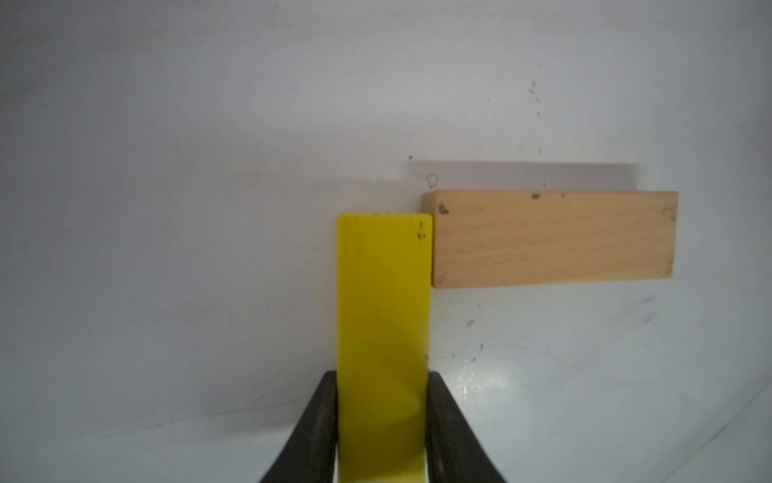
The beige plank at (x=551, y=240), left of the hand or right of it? Right, as far as I can tell.
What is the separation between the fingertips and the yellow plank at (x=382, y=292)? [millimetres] Something like 38 millimetres.
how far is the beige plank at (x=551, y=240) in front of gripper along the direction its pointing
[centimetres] Roughly 1.5 centimetres ahead of the tips.
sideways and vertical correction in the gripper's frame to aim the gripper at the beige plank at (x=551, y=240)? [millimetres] Shift 55 millimetres to the right and 47 millimetres up.
